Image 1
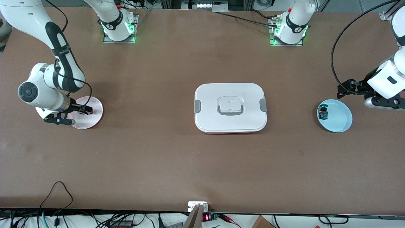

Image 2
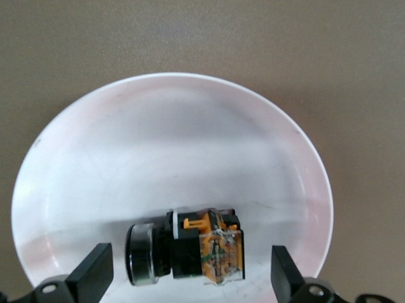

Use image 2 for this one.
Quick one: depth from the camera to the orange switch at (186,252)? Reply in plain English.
Somewhere near 14.7 centimeters.
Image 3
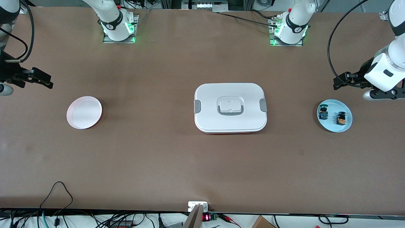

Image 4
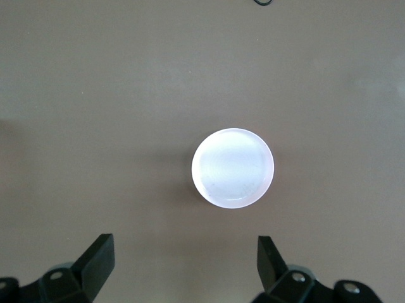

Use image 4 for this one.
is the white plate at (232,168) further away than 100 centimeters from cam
No.
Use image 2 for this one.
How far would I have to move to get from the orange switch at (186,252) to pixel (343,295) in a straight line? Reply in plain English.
My estimate is 13.8 centimeters.
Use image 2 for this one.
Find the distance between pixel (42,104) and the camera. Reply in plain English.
Estimated at 15.8 centimeters.
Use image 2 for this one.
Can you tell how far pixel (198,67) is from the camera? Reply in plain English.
15.5 centimeters from the camera.
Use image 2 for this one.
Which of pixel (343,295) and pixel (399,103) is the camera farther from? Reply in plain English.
Pixel (343,295) is deeper.
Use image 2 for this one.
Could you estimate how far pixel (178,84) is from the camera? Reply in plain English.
That's 14.6 centimeters.
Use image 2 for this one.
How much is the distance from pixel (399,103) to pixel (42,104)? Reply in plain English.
Just about 21.5 centimeters.
